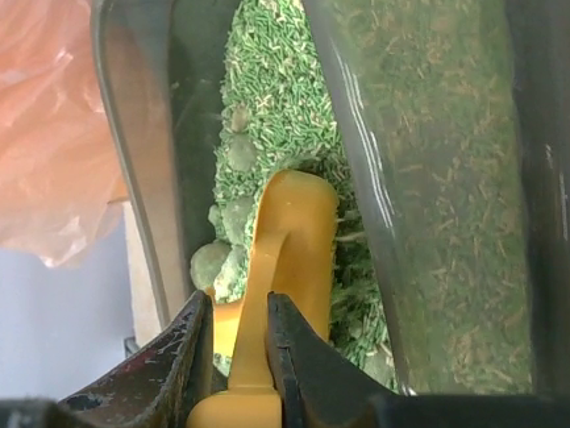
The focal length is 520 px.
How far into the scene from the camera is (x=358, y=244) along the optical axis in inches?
9.09

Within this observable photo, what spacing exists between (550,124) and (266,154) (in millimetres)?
197

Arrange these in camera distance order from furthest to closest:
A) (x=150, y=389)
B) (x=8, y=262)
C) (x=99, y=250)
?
1. (x=99, y=250)
2. (x=8, y=262)
3. (x=150, y=389)

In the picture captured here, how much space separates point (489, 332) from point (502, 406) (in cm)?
10.2

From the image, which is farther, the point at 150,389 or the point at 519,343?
the point at 519,343

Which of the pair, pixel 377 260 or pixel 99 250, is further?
pixel 99 250

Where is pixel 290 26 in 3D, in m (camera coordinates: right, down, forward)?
(0.002, -0.097, 0.272)

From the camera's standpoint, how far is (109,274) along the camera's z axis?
82.4 cm

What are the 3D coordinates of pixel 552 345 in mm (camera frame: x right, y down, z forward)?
(65, 32, 128)

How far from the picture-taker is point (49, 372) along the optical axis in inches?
30.95

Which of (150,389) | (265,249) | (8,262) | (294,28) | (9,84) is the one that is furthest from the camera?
(8,262)

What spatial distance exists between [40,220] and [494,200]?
0.405 metres

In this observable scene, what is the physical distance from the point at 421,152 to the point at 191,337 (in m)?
0.069

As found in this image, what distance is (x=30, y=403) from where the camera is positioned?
3.2cm

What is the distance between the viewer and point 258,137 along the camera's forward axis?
313 mm

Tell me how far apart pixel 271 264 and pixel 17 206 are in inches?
12.43

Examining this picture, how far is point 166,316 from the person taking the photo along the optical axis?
0.323 m

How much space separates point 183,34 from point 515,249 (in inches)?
10.14

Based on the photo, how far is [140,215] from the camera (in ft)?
1.013

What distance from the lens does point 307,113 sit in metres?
0.272

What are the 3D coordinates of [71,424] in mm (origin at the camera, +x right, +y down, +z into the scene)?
(-14, 14, 33)

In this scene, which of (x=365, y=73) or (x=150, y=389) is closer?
(x=150, y=389)

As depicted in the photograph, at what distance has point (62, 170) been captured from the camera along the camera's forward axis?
42.3 centimetres
